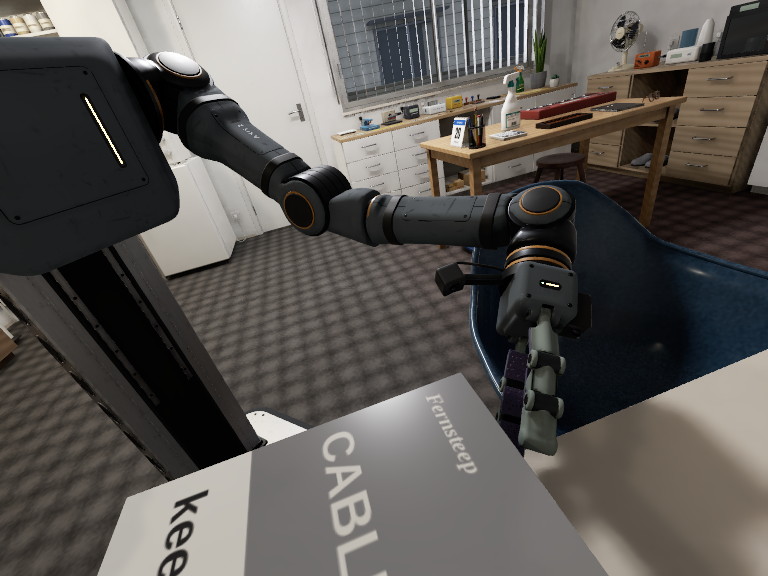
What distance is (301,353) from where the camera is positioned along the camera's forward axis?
1692 millimetres

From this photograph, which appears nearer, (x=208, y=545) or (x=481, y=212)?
(x=208, y=545)

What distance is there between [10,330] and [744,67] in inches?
210.75

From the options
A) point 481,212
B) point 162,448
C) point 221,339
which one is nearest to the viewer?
point 481,212

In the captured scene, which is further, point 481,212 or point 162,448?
point 162,448

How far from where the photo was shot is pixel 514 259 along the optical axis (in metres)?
0.34

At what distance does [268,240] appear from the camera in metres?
3.31

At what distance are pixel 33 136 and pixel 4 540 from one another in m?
1.55

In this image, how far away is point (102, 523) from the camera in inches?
44.13

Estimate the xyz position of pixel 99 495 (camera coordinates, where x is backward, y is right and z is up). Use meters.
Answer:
(-1.215, -1.029, -0.750)

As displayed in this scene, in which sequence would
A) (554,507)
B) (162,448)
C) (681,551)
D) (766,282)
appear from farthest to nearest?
(162,448), (766,282), (681,551), (554,507)

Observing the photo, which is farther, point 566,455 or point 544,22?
point 544,22

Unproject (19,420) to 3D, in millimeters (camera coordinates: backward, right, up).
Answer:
(-1665, -1808, -657)

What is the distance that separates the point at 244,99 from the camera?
2981 millimetres

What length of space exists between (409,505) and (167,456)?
766 mm

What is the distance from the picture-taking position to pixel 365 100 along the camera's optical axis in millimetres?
3276

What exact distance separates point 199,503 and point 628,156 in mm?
3755

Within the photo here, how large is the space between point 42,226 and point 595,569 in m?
0.59

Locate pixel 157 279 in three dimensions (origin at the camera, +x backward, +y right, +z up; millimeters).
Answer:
(-679, -458, 17)

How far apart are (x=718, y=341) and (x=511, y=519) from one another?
77.2 centimetres

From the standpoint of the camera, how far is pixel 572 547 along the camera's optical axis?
0.542ft

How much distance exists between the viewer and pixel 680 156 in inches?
96.45

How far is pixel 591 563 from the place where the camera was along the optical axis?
15.9cm
